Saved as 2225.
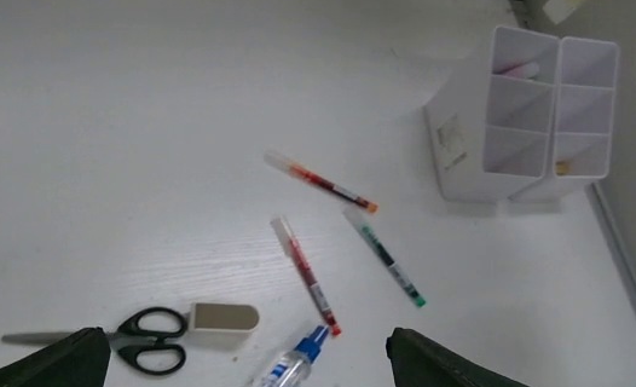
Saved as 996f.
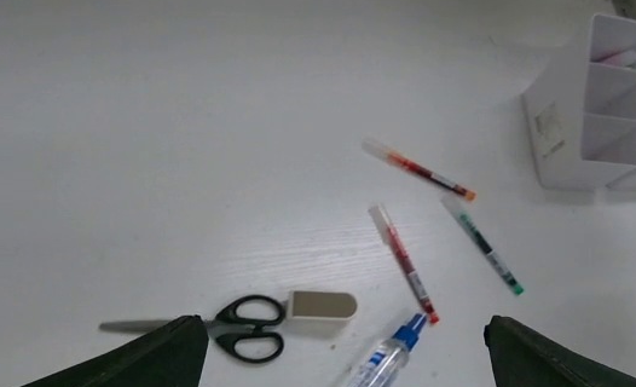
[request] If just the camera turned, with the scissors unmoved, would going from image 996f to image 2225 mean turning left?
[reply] no
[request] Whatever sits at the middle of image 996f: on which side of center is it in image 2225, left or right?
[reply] left
